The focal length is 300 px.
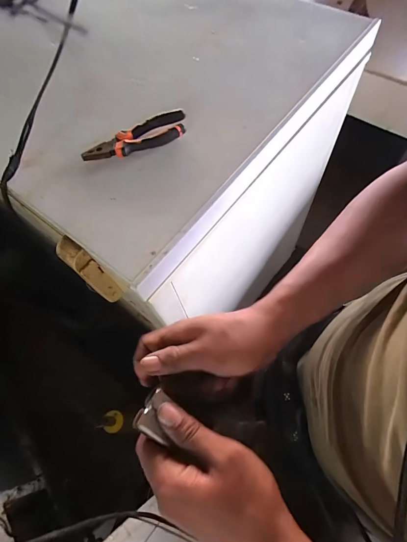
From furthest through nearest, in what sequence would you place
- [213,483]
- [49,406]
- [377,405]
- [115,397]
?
[115,397] > [49,406] > [377,405] > [213,483]

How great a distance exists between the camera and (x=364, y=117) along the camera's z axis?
1.075 meters

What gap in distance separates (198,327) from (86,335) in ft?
3.608

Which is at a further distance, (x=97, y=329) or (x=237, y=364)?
(x=97, y=329)

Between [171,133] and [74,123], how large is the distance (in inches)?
6.67

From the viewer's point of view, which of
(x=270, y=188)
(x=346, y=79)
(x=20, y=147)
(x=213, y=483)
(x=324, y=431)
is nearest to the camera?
(x=213, y=483)

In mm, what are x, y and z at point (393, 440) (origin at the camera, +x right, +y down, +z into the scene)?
(137, 123, 219)

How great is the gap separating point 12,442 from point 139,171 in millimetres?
989

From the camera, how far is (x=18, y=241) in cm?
119.3

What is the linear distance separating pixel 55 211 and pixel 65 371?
3.027 ft

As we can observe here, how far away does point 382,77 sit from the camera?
90.7 cm

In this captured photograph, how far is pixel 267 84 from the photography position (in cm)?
48.9

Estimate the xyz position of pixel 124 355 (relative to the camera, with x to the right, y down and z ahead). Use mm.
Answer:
(-328, 350, 1255)

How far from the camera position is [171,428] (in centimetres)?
23.9

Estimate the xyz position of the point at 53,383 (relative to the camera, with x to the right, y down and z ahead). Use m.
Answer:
(-0.545, 0.410, 1.098)

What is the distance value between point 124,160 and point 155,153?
0.045 m

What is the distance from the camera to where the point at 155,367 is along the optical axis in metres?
0.268

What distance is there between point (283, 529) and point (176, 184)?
1.249 feet

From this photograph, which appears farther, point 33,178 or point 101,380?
point 101,380

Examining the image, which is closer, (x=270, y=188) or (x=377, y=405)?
(x=377, y=405)

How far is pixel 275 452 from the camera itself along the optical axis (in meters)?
0.392

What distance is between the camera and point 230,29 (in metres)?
0.543

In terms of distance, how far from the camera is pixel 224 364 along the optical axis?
0.258 meters
